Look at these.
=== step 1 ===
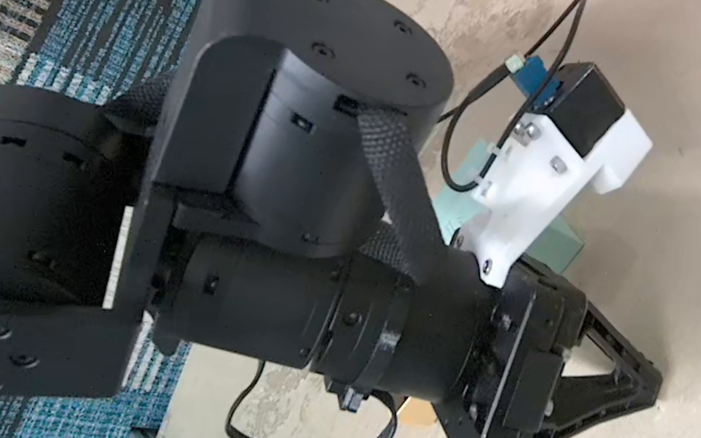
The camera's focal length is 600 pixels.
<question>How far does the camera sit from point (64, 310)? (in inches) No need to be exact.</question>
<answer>about 8 inches</answer>
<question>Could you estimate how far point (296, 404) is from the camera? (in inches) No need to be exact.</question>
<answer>about 21 inches</answer>
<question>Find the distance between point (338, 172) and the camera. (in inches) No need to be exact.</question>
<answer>about 7 inches</answer>
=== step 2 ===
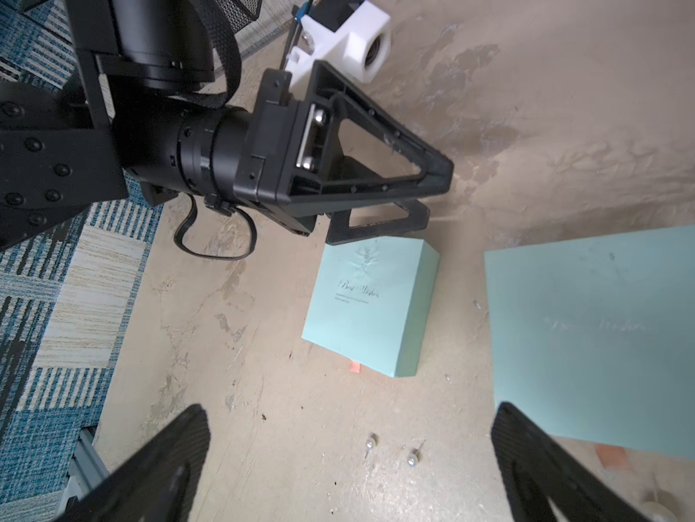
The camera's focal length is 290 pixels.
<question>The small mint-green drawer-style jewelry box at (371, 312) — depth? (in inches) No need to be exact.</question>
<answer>about 9 inches</answer>
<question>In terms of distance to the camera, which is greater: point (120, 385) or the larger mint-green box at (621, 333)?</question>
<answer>point (120, 385)</answer>
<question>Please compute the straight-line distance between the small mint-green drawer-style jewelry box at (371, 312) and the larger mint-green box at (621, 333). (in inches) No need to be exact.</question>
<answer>about 6 inches</answer>
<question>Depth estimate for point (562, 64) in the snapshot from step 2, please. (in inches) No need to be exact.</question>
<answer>about 9 inches</answer>
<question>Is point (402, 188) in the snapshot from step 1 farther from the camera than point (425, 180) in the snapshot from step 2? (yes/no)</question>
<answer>yes</answer>
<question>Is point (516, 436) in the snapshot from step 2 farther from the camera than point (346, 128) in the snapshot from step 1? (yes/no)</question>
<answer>no</answer>
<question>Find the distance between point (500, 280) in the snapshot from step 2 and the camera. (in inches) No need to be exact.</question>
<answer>about 7 inches</answer>
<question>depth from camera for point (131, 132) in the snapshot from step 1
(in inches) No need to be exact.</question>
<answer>about 9 inches</answer>
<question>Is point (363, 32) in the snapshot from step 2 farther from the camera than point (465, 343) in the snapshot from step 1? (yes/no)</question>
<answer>no</answer>
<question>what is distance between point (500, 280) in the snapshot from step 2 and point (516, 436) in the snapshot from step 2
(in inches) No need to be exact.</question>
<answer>about 4 inches</answer>
